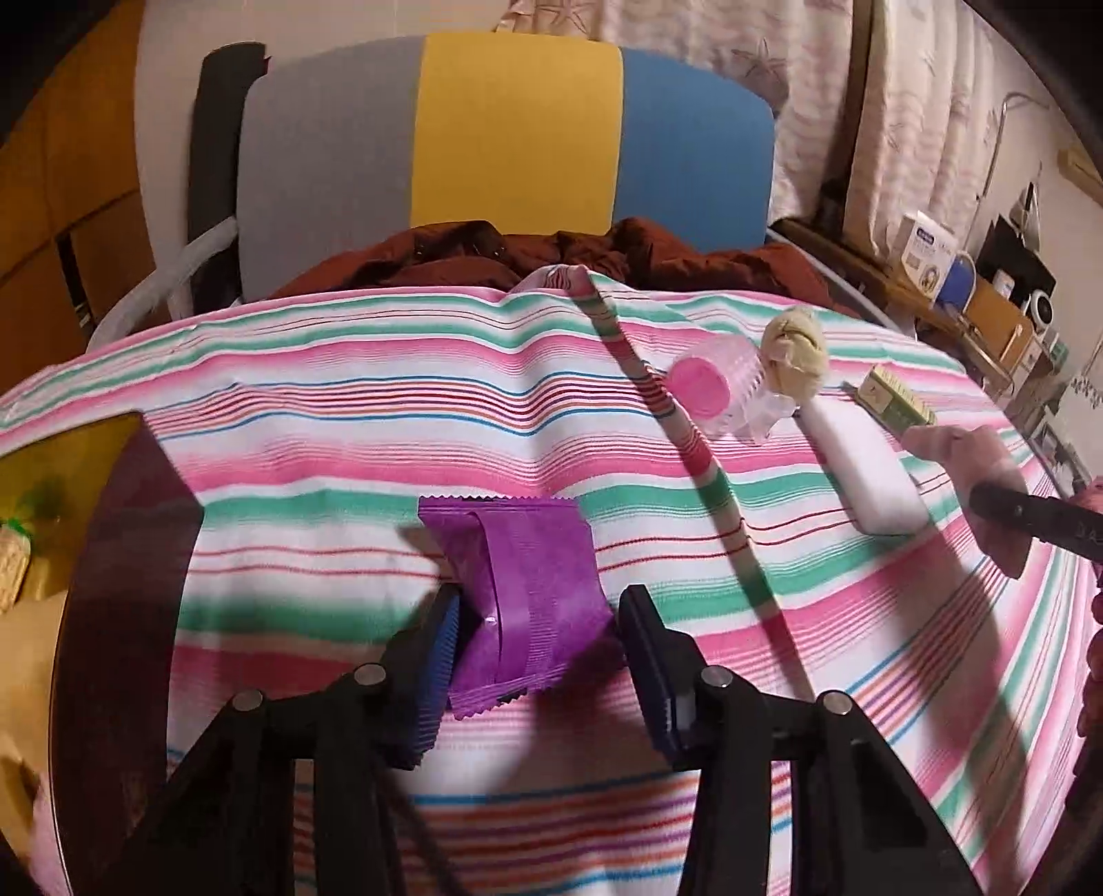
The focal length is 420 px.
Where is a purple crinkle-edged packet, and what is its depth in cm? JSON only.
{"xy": [522, 561], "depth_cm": 10.7}
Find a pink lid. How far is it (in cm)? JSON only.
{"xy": [695, 380], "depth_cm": 18.6}
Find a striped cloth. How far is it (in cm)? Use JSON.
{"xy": [308, 418], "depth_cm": 17.4}
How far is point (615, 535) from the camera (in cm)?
15.1
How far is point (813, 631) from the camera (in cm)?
12.8
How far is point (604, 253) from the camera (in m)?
0.574
